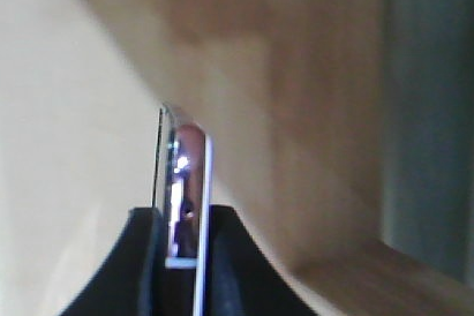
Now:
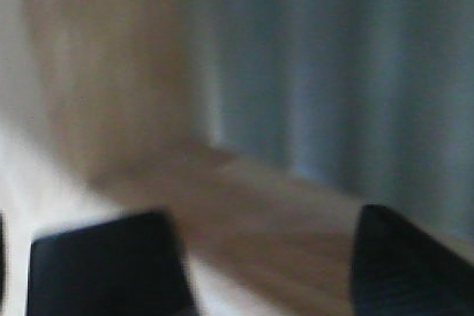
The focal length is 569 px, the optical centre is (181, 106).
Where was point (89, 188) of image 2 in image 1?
[297, 276]
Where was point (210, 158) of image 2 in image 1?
[400, 266]
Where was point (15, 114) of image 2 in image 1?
[249, 204]
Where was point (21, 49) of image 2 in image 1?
[262, 151]
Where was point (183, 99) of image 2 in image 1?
[380, 207]
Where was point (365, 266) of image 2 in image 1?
on the gripper
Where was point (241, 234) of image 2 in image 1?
out of view
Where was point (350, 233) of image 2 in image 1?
on the gripper
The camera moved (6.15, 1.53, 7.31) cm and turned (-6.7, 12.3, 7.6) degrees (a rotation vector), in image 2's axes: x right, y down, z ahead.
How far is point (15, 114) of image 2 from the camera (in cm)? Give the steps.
Same point in image 1: (249, 204)
Lens distortion: small
Without the rotation = (249, 204) rotated by (6.7, -12.3, -7.6) degrees = (134, 135)
Parallax in x = 134 − 15 = 119 px
Pixels from centre = 134 − 181 = -47 px
Depth = (focal length × move right − pixels from centre × move ahead) ÷ parallax = (569 × 6.15 − (-47) × 7.31) ÷ 119 = (3499.35 − (-343.57)) ÷ 119 = 3842.92 ÷ 119 = 32.3 cm
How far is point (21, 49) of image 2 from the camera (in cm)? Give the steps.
Same point in image 1: (262, 151)
Lens distortion: small
Without the rotation = (262, 151) rotated by (6.7, -12.3, -7.6) degrees = (140, 81)
Parallax in x = 140 − 21 = 119 px
Pixels from centre = 140 − 181 = -41 px
Depth = (focal length × move right − pixels from centre × move ahead) ÷ parallax = (569 × 6.15 − (-41) × 7.31) ÷ 119 = (3499.35 − (-299.71)) ÷ 119 = 3799.06 ÷ 119 = 31.9 cm
